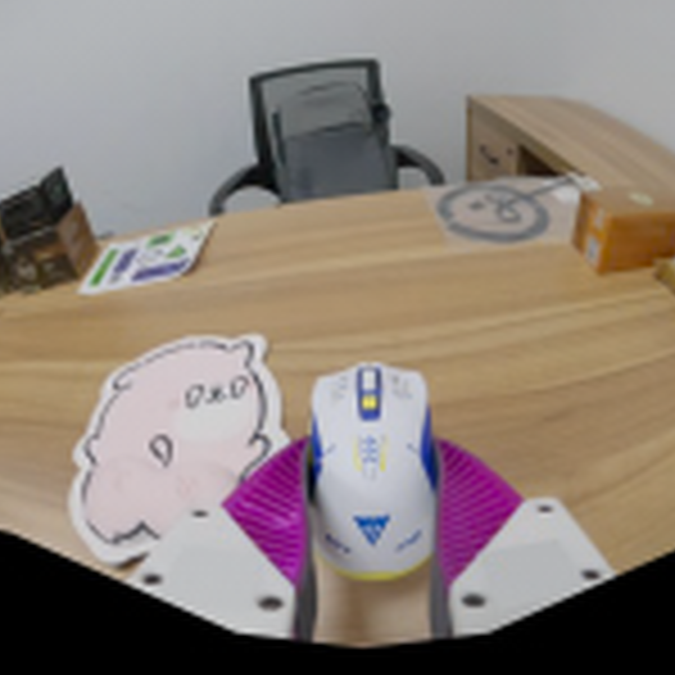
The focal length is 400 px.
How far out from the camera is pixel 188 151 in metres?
1.48

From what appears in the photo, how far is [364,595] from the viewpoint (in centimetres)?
20.3

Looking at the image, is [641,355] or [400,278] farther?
[400,278]

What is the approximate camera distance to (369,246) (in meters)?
0.47

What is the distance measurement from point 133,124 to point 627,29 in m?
1.93

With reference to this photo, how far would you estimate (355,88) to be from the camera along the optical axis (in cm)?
98.5

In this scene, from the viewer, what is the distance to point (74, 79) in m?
1.16

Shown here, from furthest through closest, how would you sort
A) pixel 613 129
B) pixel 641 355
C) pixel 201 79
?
pixel 201 79 → pixel 613 129 → pixel 641 355

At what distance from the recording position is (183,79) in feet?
4.13

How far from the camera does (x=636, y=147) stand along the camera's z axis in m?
0.68

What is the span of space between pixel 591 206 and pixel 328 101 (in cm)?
88.9

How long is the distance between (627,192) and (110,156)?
1.89m

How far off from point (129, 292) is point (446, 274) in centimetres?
40.0

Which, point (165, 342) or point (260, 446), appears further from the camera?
point (165, 342)

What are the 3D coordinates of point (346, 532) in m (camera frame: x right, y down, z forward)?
(0.002, 0.069, 0.128)

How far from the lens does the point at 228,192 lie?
101.7 cm

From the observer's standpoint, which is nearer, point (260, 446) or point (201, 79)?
point (260, 446)

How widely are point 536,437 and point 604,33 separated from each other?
138.2 centimetres

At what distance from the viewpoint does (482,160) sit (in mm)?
1091

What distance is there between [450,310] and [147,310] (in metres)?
0.34

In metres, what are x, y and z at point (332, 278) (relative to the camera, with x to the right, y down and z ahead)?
(-0.005, -0.065, 0.434)

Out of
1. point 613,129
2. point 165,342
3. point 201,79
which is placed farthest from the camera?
point 201,79

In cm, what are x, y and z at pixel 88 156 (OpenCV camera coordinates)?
(-119.1, -79.4, 143.4)
